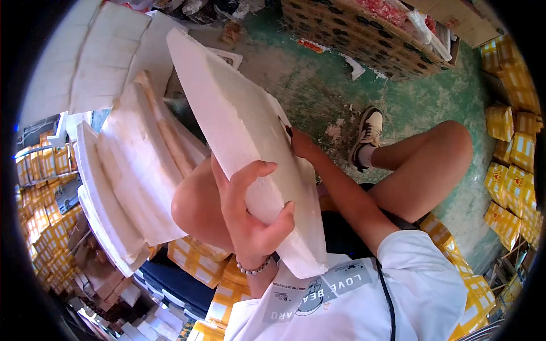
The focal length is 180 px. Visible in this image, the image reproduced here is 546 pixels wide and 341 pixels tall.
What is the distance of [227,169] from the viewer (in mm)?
196

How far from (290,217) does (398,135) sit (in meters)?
0.755

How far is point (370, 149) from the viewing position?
0.598m

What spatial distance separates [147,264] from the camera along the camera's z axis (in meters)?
0.902

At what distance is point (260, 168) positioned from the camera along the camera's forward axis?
17.5 centimetres

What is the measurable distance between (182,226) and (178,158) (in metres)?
0.268

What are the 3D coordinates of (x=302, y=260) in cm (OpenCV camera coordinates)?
(2.9, 12.3, 22.1)

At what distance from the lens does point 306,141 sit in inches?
21.31

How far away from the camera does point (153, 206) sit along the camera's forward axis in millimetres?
496

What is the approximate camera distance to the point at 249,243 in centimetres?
19.4

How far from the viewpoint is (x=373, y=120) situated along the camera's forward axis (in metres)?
0.619

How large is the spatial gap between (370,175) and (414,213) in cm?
43.7

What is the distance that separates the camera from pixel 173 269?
103.9 centimetres

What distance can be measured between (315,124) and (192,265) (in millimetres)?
1197

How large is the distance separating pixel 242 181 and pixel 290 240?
101 mm

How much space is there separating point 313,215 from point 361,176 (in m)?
0.495

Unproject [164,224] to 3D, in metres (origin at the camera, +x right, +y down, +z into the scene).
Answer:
(-0.431, 0.193, 0.516)

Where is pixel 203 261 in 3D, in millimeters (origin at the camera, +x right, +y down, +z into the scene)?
(-514, 594, 962)
